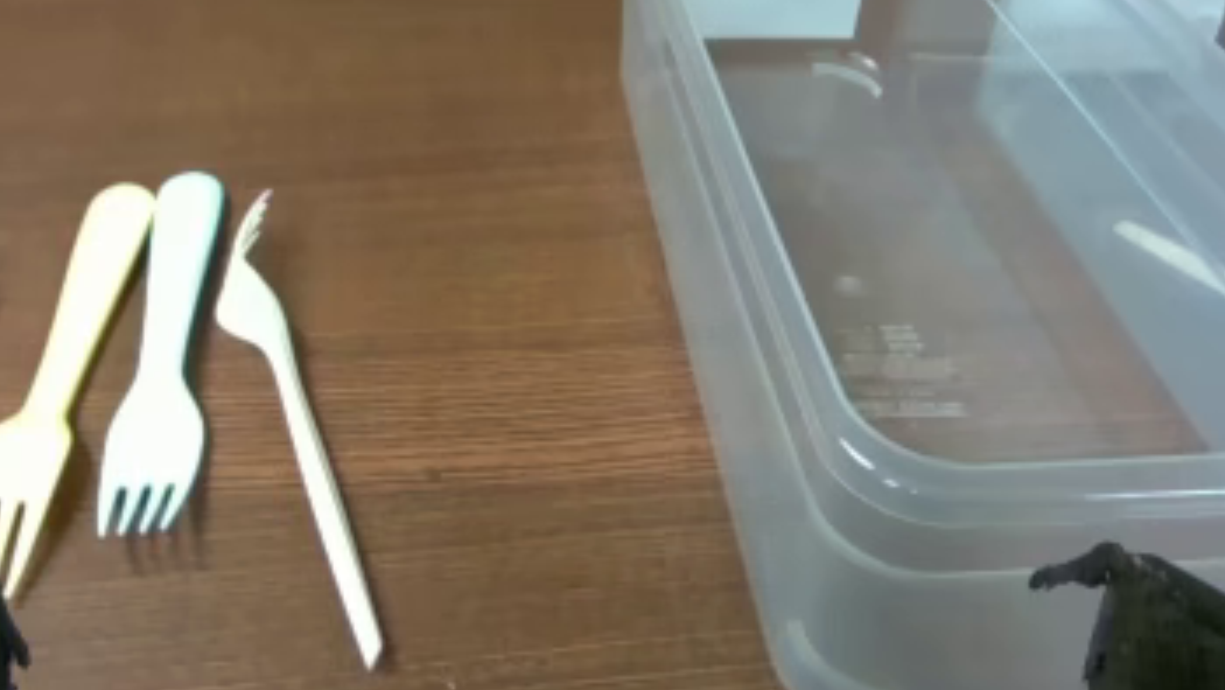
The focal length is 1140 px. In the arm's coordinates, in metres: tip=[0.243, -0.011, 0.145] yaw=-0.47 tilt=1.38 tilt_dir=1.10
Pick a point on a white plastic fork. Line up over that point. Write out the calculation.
White plastic fork: at (152, 450)
Spot straight below the gripper: below the image
Offset right in the image ~ -0.102 m
Offset up in the image ~ 0.142 m
Image right, in the arm's axes = (cos(yaw), sin(yaw)) = (cos(-0.47), sin(-0.47)) = (0.892, -0.453)
Image up, in the arm's axes = (-sin(yaw), cos(yaw)) = (0.453, 0.892)
Move = offset right * image right + offset up * image up = -0.102 * (0.892, -0.453) + 0.142 * (0.453, 0.892) = (-0.027, 0.173) m
Target = tip + move = (0.243, -0.011) + (-0.027, 0.173) = (0.216, 0.162) m
Distance to move = sqrt((-0.027)**2 + 0.173**2) = 0.175 m
Lined up already (within 0.02 m)? 0.175 >= 0.02, so no
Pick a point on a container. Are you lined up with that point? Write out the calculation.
Container: at (1069, 330)
Spot straight below the gripper: below the image
Offset right in the image ~ 0.167 m
Offset up in the image ~ 0.207 m
Image right, in the arm's axes = (cos(yaw), sin(yaw)) = (cos(-0.47), sin(-0.47)) = (0.892, -0.453)
Image up, in the arm's axes = (-sin(yaw), cos(yaw)) = (0.453, 0.892)
Move = offset right * image right + offset up * image up = 0.167 * (0.892, -0.453) + 0.207 * (0.453, 0.892) = (0.243, 0.109) m
Target = tip + move = (0.243, -0.011) + (0.243, 0.109) = (0.486, 0.098) m
Distance to move = sqrt(0.243**2 + 0.109**2) = 0.266 m
Lined up (within 0.02 m)? 0.266 >= 0.02, so no
